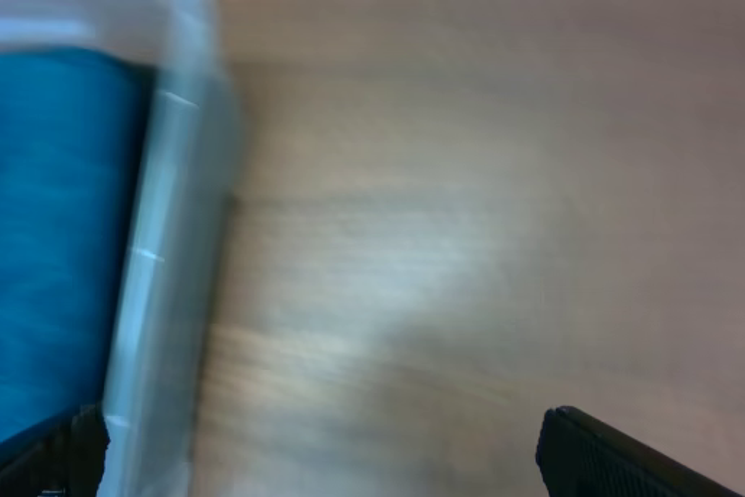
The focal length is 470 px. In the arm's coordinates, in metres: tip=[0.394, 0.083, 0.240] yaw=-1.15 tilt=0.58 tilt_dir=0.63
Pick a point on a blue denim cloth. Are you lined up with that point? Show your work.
Blue denim cloth: at (3, 139)
Spot straight below the gripper: (371, 353)
Offset right in the picture ≈ -0.187 m
Offset up in the picture ≈ 0.116 m
Picture right, in the arm's axes = (cos(yaw), sin(yaw)) = (cos(-1.15), sin(-1.15)) = (0.408, -0.913)
Picture up, in the arm's axes = (-sin(yaw), cos(yaw)) = (0.913, 0.408)
Move = offset right * picture right + offset up * picture up = -0.187 * (0.408, -0.913) + 0.116 * (0.913, 0.408) = (0.030, 0.218) m
Goal = tip + move = (0.394, 0.083) + (0.030, 0.218) = (0.424, 0.301) m
Distance to move = sqrt(0.030^2 + 0.218^2) = 0.220 m
Lined up (within 0.02 m)? 0.220 >= 0.02, so no
